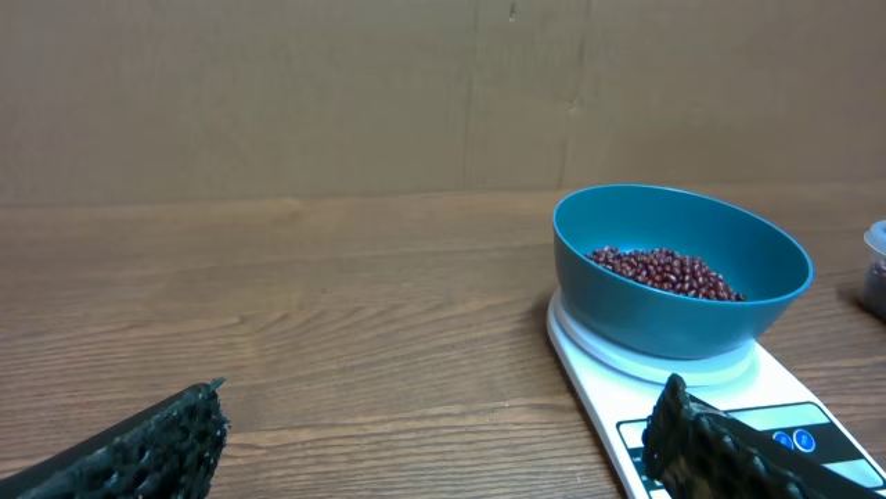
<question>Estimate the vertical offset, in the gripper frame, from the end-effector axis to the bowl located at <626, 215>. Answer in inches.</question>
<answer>In the tool frame, the vertical correction needed to align with the bowl located at <626, 215> is 2.9 inches down.</answer>
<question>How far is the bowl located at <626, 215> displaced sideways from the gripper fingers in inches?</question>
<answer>6.2 inches right to line up with the bowl located at <626, 215>.</answer>
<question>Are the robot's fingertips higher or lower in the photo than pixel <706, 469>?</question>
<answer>The robot's fingertips are higher in the photo.</answer>
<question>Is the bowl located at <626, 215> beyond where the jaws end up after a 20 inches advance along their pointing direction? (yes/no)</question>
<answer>no</answer>
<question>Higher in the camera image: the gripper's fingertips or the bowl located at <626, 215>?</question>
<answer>The bowl located at <626, 215> is higher in the camera image.</answer>
